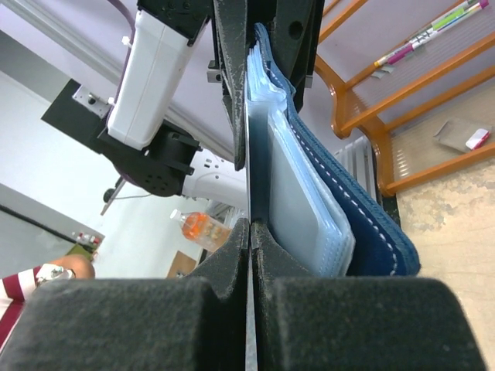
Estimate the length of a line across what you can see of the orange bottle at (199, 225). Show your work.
Actual size: about 8.6 cm
Edges: (191, 240), (206, 213)
Size in the image = sqrt((206 - 191)^2 + (240 - 213)^2) = 31 px
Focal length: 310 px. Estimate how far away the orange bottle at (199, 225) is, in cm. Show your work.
Depth = focal length * actual size / size in the image = 310 * 8.6 / 31 = 86.0 cm
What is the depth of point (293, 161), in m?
0.107
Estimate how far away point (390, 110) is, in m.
0.625
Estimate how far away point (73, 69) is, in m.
0.943
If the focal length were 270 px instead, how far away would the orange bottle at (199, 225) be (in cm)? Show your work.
Depth = focal length * actual size / size in the image = 270 * 8.6 / 31 = 74.9 cm
